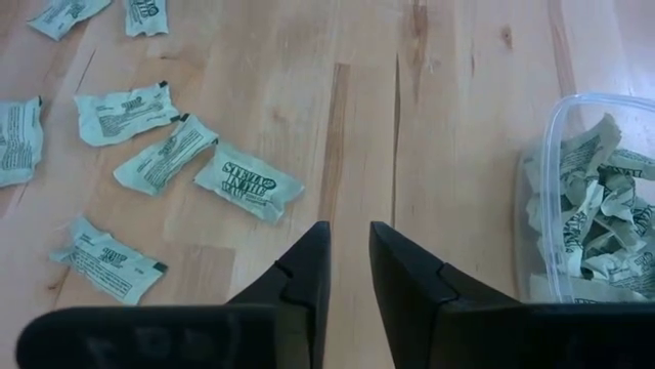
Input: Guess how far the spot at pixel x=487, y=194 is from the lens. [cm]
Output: I'd estimate 20.7cm.
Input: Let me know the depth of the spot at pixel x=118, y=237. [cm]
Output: 18.6cm.
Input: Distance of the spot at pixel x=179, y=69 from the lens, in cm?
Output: Close to 22.5cm.
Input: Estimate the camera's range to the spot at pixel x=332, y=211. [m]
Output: Somewhere near 0.198m.
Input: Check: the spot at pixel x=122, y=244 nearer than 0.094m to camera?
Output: Nope.
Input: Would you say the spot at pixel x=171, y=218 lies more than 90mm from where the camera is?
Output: Yep.
